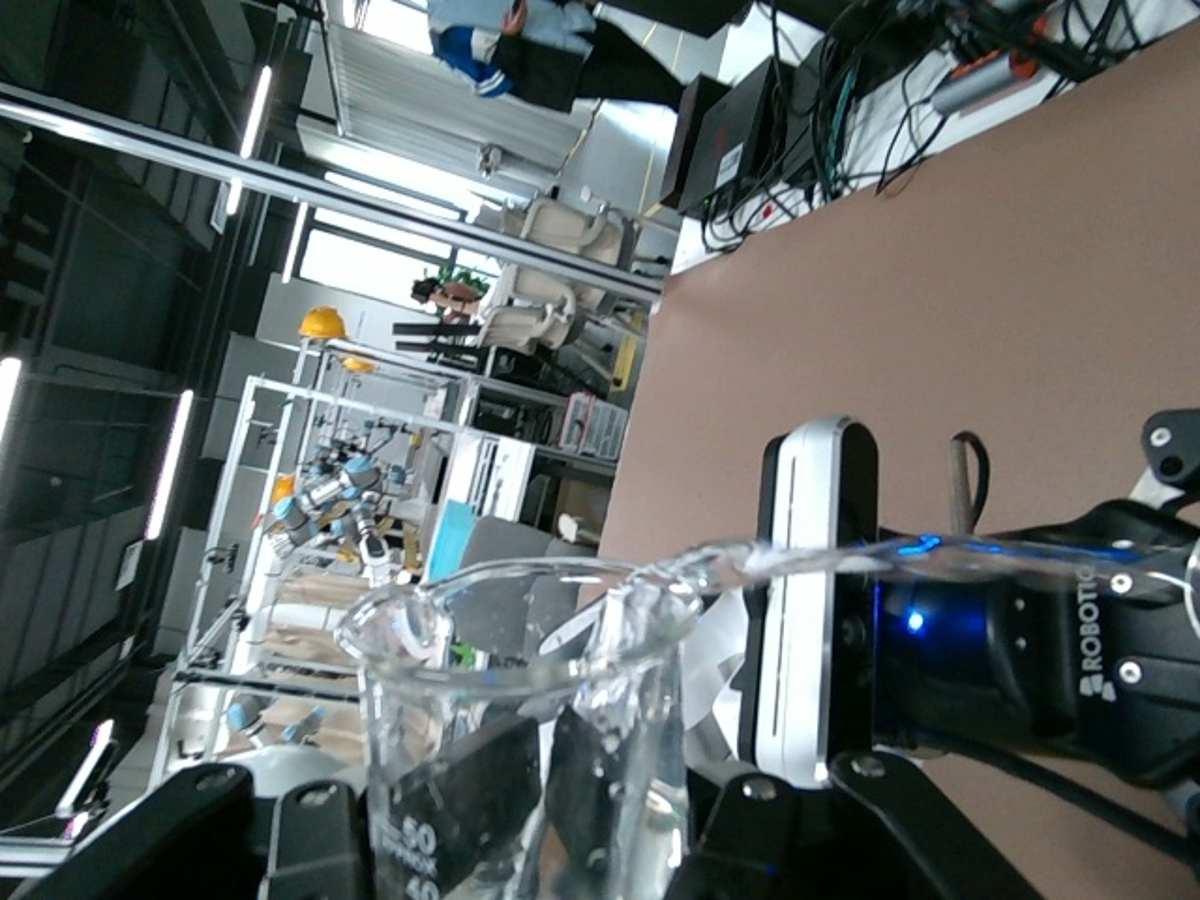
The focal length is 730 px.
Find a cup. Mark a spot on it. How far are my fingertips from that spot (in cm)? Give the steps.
Where the fingertips would meet: pixel (556, 717), depth ~ 16.4 cm
Cup: pixel (522, 713), depth ~ 9.6 cm
Ahead = object depth - fingertip depth = 9.6 - 16.4 = -6.8 cm
Right of the fingertips ~ 0.0 cm
Down from the fingertips ~ -2.5 cm
Distance = sqrt(ahead**2 + right**2 + down**2) = sqrt((-6.8)**2 + 0.0**2 + (-2.5)**2) = 7.2 cm
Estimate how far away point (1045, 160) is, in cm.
56.3
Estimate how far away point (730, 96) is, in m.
1.14
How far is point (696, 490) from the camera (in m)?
1.04
